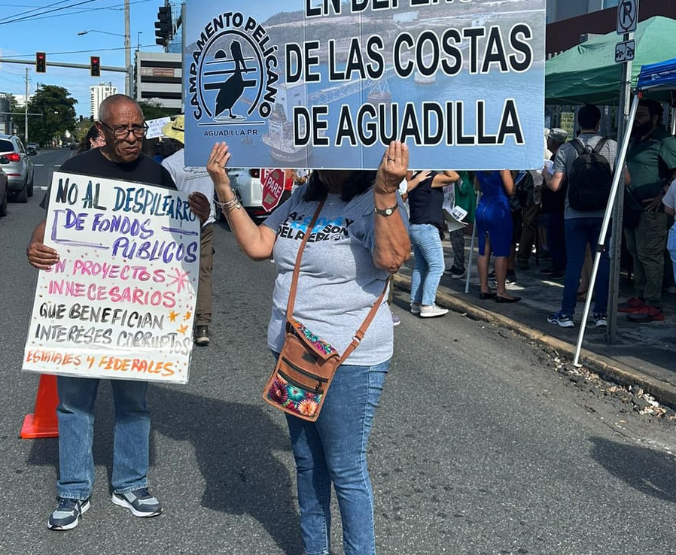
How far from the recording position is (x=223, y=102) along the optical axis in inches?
146

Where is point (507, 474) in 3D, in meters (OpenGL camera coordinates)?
(0.89, -1.04, -4.60)

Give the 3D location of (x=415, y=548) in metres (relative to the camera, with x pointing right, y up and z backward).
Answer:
(0.33, -1.16, -3.73)

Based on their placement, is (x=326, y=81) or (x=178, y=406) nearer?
(x=326, y=81)

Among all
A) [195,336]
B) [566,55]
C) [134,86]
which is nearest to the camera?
[195,336]

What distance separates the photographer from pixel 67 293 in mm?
3868

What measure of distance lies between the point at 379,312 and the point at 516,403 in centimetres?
308

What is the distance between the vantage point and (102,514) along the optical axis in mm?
4014

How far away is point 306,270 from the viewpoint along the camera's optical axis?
3.14 m

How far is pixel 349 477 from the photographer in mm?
3131

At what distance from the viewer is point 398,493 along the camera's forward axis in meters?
4.30

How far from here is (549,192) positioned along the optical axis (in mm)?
10749

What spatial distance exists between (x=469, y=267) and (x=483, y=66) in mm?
6922

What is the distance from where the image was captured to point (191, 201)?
379cm

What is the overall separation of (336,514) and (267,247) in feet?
4.86

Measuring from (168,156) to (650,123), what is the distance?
465cm

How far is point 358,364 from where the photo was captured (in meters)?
3.08

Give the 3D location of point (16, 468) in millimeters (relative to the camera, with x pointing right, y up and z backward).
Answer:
(-1680, -996, -4519)

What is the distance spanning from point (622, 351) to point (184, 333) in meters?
4.57

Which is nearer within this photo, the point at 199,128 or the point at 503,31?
the point at 503,31

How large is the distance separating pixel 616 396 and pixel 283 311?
3.84m

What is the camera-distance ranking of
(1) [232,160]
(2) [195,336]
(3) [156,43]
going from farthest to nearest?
1. (3) [156,43]
2. (2) [195,336]
3. (1) [232,160]

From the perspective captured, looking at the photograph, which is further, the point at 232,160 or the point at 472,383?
the point at 472,383
